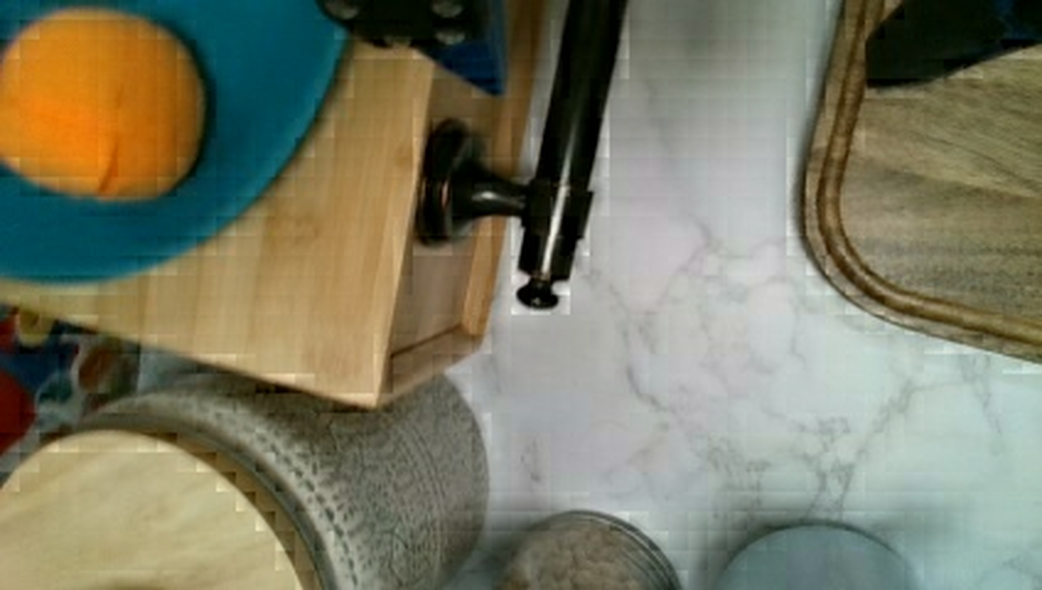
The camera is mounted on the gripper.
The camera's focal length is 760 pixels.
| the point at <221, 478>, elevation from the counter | 0.152 m |
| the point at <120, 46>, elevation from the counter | 0.176 m |
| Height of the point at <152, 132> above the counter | 0.170 m |
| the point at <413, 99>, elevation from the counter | 0.131 m |
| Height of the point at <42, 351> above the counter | 0.078 m |
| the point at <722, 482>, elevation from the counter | 0.000 m |
